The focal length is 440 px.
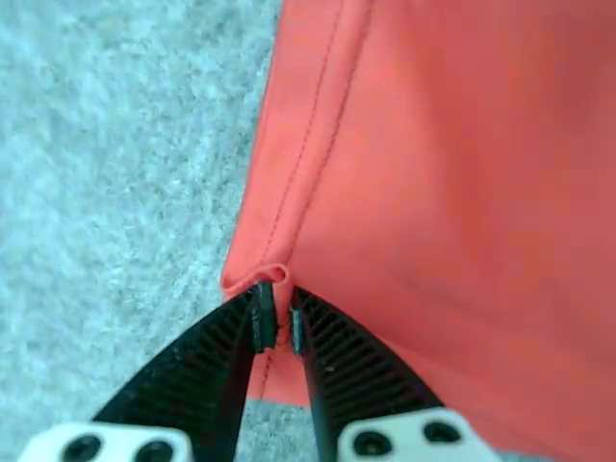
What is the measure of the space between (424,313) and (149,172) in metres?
0.10

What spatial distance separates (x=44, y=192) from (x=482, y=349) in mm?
146

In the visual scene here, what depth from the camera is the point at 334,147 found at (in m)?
0.13

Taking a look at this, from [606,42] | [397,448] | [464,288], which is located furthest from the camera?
[464,288]

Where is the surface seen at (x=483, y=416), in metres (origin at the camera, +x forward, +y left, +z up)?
(0.146, -0.062, -0.063)

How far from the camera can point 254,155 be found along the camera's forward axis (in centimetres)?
13.1

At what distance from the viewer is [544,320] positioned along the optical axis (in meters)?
0.14

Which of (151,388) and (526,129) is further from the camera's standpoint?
(526,129)

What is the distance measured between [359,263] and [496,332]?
0.05 meters

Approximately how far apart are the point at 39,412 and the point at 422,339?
131 mm

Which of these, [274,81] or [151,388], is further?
[274,81]

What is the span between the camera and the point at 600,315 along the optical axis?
0.14 metres

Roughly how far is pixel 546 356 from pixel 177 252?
0.407 ft

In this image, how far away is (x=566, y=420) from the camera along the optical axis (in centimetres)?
14.6

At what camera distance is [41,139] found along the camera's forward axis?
128mm

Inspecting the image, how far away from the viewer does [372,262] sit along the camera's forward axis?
141 millimetres

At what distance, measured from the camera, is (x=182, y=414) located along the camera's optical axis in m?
0.08

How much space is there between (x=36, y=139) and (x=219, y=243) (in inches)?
2.40

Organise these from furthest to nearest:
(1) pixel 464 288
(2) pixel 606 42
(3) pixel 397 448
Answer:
(1) pixel 464 288 > (2) pixel 606 42 > (3) pixel 397 448

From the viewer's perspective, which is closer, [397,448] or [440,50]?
[397,448]

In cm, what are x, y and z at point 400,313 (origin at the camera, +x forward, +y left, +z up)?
(14.4, -3.4, -2.9)

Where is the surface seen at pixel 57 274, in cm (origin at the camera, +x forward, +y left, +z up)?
(13.8, 7.5, -1.5)

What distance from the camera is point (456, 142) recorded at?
130 millimetres
